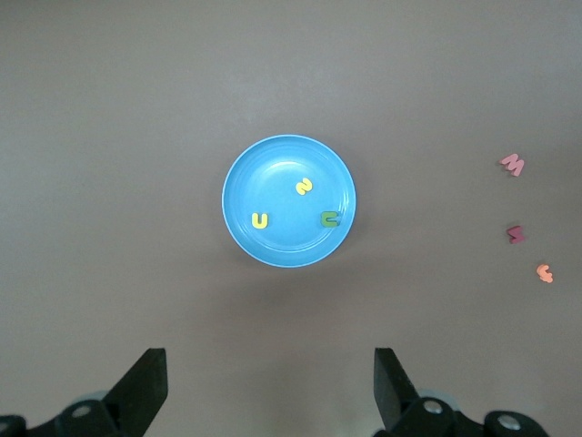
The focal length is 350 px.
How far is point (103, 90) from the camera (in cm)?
51.1
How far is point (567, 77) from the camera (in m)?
0.52
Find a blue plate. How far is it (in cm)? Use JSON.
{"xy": [288, 200], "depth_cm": 53.9}
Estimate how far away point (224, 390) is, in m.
0.60
